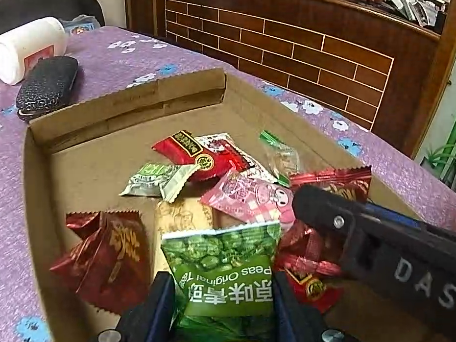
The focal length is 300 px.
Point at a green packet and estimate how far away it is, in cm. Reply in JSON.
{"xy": [222, 270], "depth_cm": 10.7}
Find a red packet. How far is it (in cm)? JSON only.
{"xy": [107, 270], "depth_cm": 14.0}
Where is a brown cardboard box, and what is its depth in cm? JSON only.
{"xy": [83, 151], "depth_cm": 24.8}
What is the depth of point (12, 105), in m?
0.319
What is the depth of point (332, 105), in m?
0.837
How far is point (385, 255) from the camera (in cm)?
7.1
